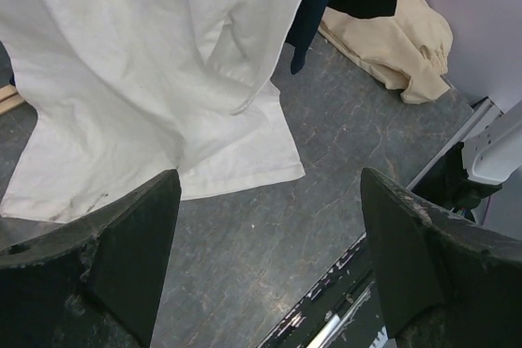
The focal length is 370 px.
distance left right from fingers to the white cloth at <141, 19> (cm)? 15.8 cm left.
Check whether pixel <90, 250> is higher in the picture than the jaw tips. No.
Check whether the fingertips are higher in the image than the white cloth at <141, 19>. No.
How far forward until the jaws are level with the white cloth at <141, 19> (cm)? Roughly 30.6 cm.
